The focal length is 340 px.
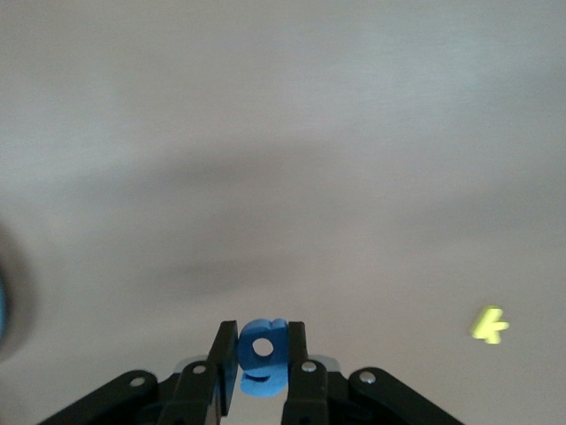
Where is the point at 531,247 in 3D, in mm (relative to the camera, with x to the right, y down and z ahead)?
(221, 30, 302)

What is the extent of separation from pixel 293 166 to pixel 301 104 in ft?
0.166

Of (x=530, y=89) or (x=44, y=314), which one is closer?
(x=530, y=89)

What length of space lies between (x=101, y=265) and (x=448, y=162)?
0.324 meters

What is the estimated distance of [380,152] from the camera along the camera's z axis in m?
0.285

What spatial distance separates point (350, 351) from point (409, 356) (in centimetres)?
5.8

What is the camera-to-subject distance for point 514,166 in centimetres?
28.5

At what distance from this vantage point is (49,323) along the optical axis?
0.335m

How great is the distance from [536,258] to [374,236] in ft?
0.486

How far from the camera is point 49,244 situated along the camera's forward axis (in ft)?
1.030

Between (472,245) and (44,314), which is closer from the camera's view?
(472,245)

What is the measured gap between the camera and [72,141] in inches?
11.39

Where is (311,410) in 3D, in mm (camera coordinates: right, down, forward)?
(7, 51, 88)

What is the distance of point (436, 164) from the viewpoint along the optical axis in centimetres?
28.6

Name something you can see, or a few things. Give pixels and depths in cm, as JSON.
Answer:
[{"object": "small yellow letter", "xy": [488, 325], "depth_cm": 31.7}]

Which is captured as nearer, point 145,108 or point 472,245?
point 145,108

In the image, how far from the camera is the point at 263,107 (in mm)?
279

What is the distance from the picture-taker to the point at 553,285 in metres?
0.311
